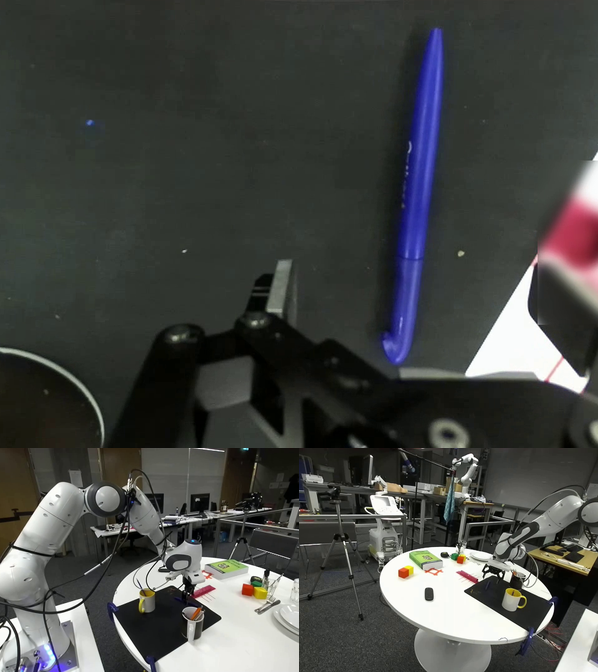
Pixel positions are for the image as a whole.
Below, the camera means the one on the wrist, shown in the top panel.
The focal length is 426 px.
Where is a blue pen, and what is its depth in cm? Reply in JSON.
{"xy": [412, 187], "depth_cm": 17.0}
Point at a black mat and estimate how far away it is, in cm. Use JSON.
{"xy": [136, 150], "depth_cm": 16.1}
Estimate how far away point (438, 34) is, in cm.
15.4
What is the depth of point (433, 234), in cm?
18.6
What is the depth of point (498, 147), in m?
0.178
